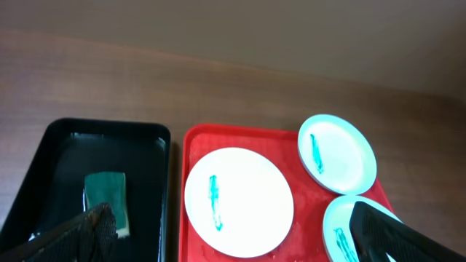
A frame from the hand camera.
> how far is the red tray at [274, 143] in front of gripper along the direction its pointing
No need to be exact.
Roughly 37 cm ahead of the tips.
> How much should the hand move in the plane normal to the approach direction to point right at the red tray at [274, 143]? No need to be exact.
To center the red tray at [274, 143] on the tool axis, the gripper moves 8 cm to the right and 17 cm down.
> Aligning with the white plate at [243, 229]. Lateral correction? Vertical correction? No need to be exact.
I'd say 2 cm to the right and 23 cm down.
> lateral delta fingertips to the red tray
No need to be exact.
8 cm to the right, approximately.
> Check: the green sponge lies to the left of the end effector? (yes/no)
Yes
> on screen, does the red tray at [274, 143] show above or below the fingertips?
The red tray at [274, 143] appears above the fingertips in the photo.
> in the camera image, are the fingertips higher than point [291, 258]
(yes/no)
Yes.
